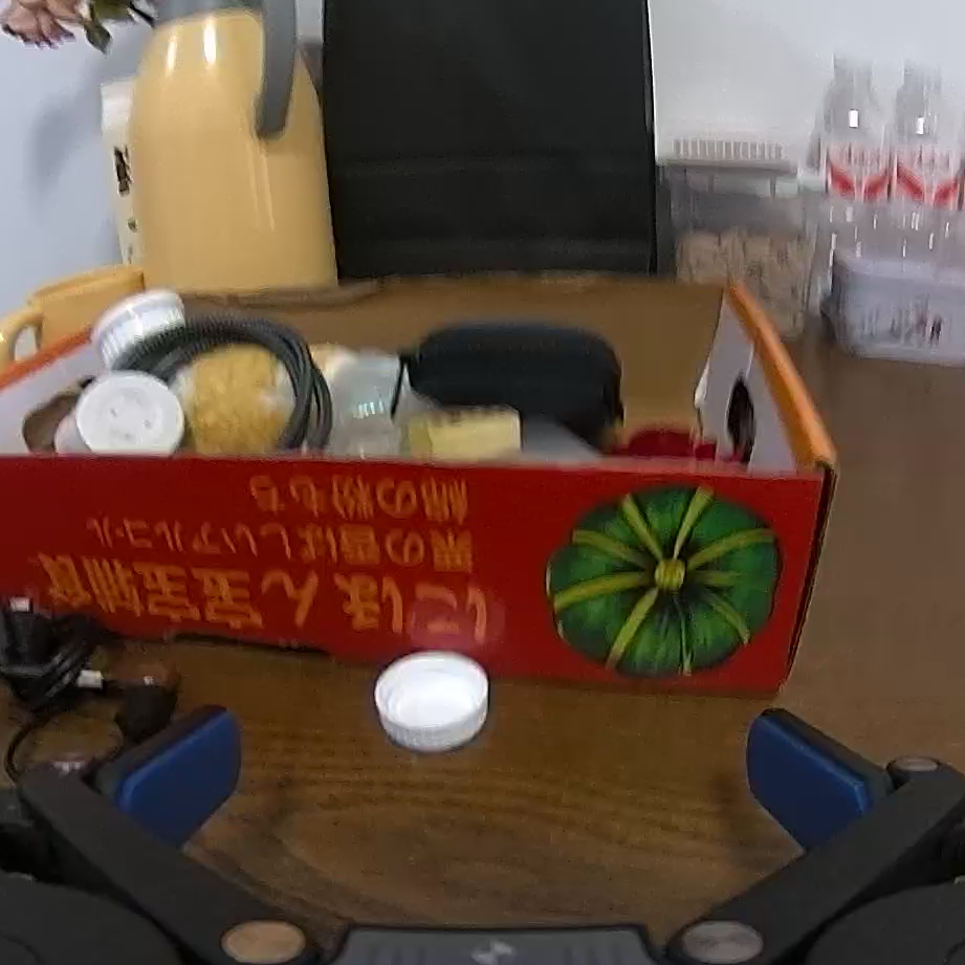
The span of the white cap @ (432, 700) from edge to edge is 3.1 cm.
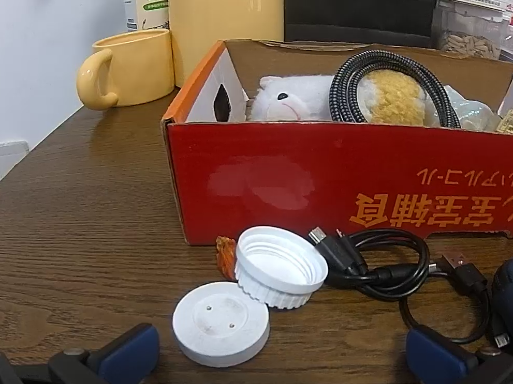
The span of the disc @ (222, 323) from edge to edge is 4.0 cm.
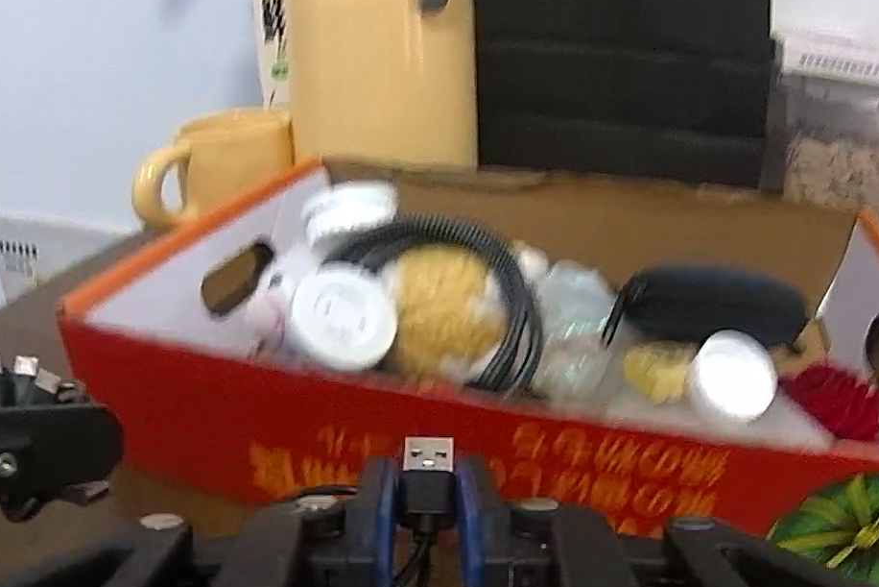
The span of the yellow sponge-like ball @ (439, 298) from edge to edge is 3.9 cm.
